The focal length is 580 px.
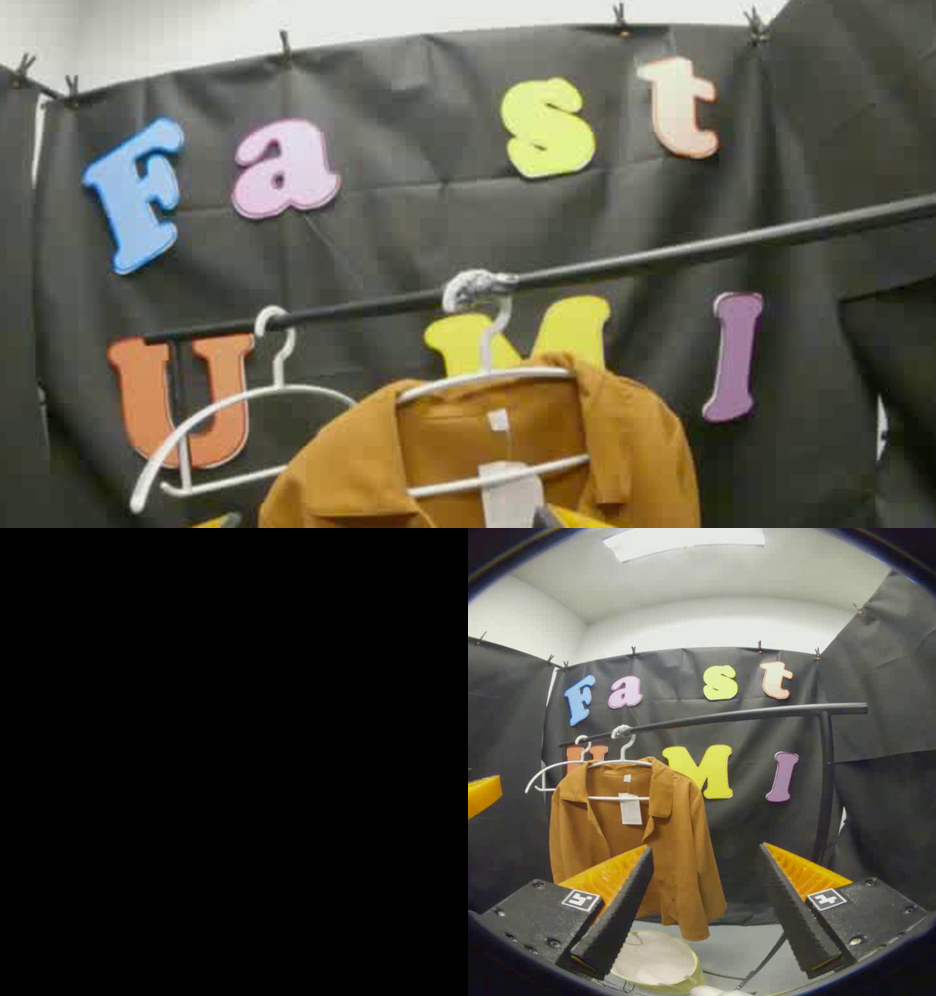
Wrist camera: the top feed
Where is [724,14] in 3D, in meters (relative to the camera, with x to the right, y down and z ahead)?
(0.642, -0.673, 1.158)

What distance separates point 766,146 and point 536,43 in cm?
53.4

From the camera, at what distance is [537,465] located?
378 mm

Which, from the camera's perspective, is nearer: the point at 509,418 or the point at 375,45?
the point at 509,418

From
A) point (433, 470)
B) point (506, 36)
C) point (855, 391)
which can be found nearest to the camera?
point (433, 470)

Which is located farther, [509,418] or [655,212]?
[655,212]

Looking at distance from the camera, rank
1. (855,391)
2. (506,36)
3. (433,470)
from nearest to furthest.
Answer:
(433,470)
(855,391)
(506,36)

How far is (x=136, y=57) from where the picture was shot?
158.7cm

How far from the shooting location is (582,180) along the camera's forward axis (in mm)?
1047

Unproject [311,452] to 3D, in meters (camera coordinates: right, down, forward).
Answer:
(-0.104, 0.147, 0.360)

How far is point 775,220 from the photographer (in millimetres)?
1011

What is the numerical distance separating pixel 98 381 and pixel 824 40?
171.0 cm

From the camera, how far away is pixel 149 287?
95.6 cm

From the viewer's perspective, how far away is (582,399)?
39.5 centimetres

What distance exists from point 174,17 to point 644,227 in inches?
67.23

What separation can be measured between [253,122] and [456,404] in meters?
0.877

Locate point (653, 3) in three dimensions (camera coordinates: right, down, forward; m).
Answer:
(0.453, -0.683, 1.154)

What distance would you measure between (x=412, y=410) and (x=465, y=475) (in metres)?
0.064

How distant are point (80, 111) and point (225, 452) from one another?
0.891 meters

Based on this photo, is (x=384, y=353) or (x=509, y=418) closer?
(x=509, y=418)

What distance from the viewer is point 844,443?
89.7 centimetres

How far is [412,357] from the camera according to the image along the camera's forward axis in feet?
3.129

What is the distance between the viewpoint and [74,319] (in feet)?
2.931
